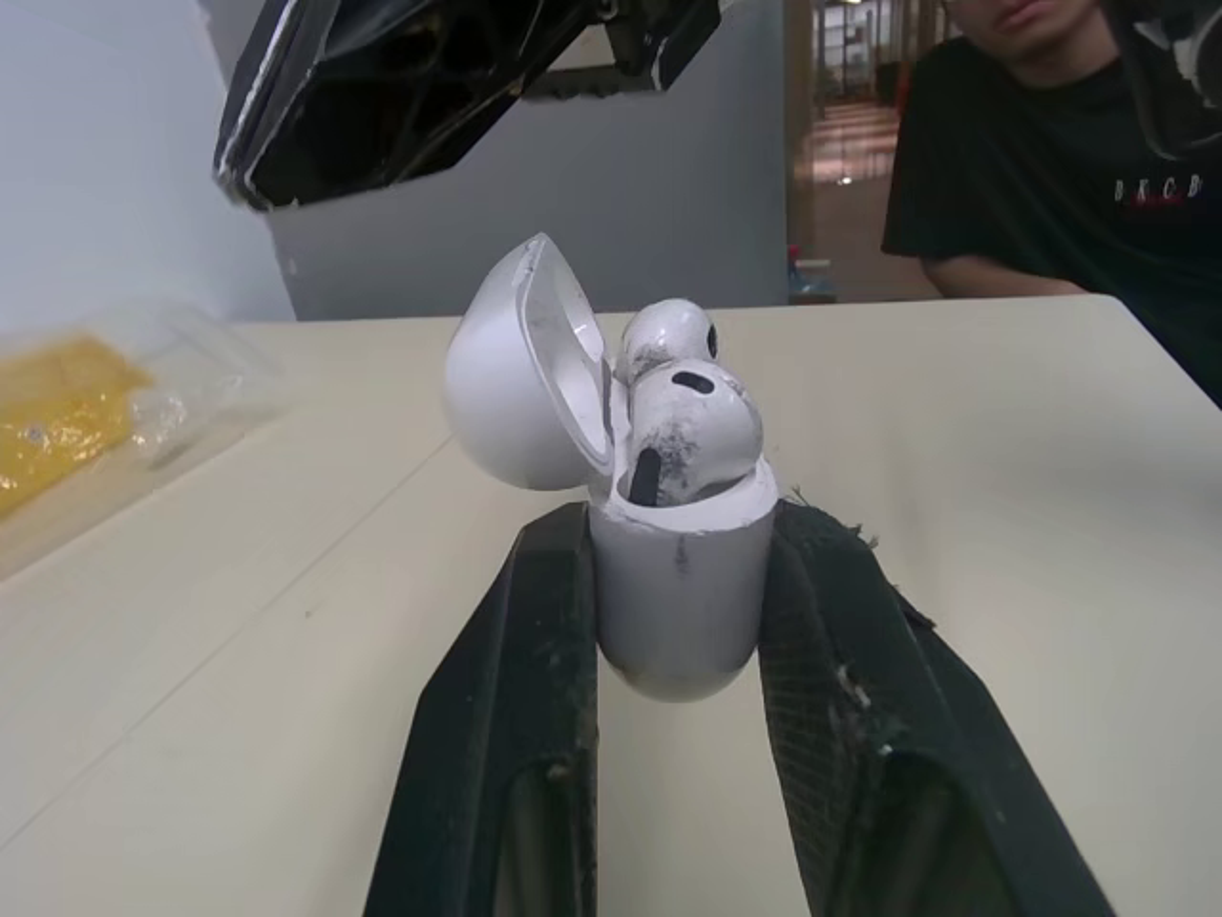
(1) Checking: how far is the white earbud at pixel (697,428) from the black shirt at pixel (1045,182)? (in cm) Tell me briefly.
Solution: Looks like 95.1 cm.
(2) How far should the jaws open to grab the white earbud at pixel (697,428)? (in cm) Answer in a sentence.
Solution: It's about 1.3 cm across.
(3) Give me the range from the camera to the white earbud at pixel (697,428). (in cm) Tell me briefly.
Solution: Close to 7.6 cm.
